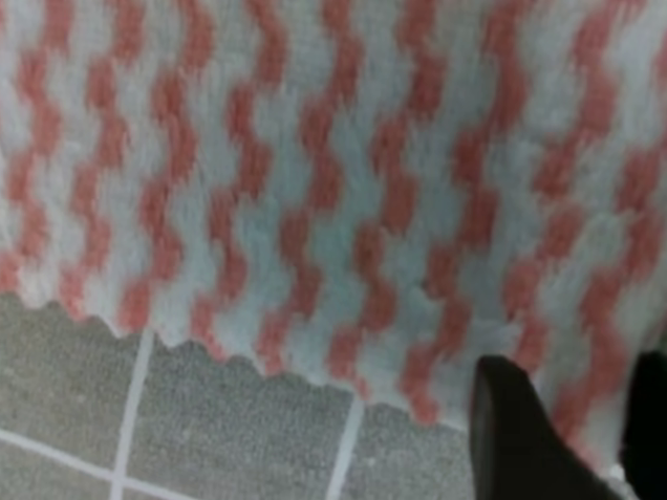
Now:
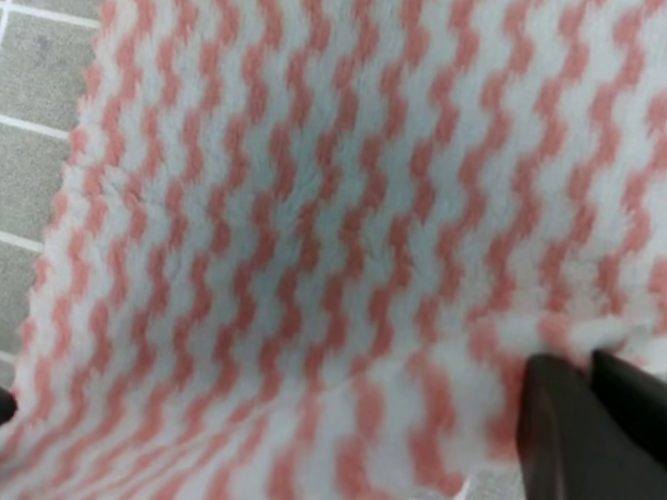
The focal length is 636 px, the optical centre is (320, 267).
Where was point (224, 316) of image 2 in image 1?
out of view
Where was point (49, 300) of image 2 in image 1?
out of view
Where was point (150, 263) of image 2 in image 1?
out of view
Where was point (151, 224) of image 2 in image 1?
out of view
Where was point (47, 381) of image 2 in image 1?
out of view
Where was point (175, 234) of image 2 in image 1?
out of view
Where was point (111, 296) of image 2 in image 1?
out of view
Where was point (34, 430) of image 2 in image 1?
out of view
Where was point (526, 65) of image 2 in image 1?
out of view
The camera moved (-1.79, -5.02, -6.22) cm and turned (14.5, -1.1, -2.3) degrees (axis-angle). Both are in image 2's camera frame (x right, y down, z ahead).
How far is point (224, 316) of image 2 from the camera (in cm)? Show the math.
Same point in image 1: out of view, so can't triangulate
Estimated depth ≈ 17.4 cm
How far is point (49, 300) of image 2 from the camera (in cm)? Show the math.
Same point in image 1: out of view, so can't triangulate
Estimated depth ≈ 18.4 cm
